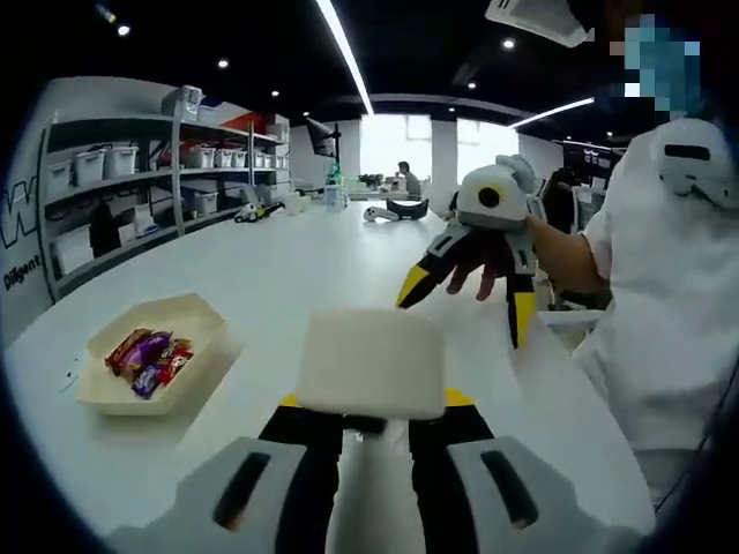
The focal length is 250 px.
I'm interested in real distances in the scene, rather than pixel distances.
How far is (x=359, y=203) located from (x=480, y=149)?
480.9 cm

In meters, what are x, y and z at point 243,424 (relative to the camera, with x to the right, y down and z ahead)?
(-0.095, 0.107, 0.133)

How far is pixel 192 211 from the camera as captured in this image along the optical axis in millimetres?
2045

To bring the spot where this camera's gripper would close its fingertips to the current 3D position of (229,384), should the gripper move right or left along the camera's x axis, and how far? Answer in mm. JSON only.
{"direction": "left", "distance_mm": 122}

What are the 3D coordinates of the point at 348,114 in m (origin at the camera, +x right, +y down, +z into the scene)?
(-0.599, -3.684, 4.666)

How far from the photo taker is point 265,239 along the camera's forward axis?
0.675 metres

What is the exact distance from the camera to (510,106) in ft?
11.534

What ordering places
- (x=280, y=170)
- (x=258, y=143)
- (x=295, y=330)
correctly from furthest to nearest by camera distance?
(x=280, y=170)
(x=258, y=143)
(x=295, y=330)

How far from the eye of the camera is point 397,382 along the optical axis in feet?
0.231

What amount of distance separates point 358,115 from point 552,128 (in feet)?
15.337

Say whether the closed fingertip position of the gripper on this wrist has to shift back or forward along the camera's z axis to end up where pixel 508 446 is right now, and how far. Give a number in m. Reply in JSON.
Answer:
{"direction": "back", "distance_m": 0.075}

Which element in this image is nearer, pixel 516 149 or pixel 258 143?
pixel 258 143

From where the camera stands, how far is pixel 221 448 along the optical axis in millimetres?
109

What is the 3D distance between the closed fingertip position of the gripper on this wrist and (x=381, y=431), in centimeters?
5.5

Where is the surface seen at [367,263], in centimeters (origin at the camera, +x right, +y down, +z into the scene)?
(-1.2, -2.3, 45.1)

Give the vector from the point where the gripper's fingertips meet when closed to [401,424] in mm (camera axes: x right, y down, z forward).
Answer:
(21, 51, 20)

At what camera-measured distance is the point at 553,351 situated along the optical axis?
195 millimetres

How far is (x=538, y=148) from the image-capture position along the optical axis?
4499mm

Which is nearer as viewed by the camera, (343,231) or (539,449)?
(539,449)

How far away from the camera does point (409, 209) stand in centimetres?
89.8

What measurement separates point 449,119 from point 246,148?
4.378m

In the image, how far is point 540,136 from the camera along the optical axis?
14.339ft

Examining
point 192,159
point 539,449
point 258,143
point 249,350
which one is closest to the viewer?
point 539,449

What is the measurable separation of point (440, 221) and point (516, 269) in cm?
73.7

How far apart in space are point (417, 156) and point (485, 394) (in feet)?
18.474

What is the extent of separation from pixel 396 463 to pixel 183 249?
0.862 metres

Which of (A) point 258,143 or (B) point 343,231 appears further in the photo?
(A) point 258,143
